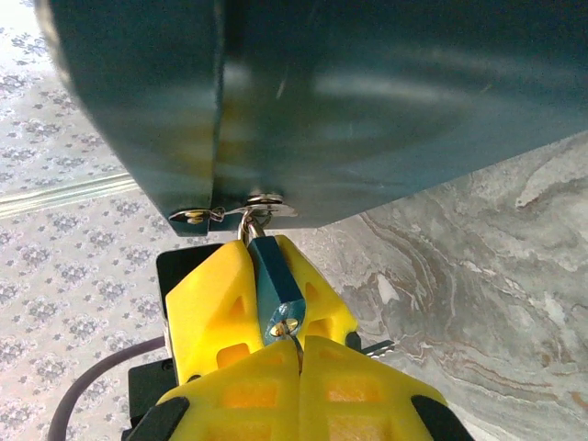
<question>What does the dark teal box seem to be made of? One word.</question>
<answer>Metal</answer>
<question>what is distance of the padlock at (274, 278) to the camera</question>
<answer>Approx. 3.8 inches.</answer>
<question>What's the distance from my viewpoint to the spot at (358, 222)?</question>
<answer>Approx. 8.6 inches.</answer>
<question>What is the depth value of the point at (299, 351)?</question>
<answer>Approx. 3.3 inches.</answer>
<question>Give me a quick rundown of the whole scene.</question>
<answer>Yellow gripper fingers are reaching up from the bottom edge toward a small padlock hanging from a latch on a dark teal box. A grey swirled marble-look surface is on the right, and a pale floral-patterned surface is on the left. A dark cable runs along the lower left.</answer>
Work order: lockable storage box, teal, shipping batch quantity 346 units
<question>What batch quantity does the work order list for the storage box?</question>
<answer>The work order lists a batch quantity of 346 units.</answer>
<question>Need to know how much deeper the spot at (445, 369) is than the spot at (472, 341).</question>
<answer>Approx. 1.0 inches.</answer>
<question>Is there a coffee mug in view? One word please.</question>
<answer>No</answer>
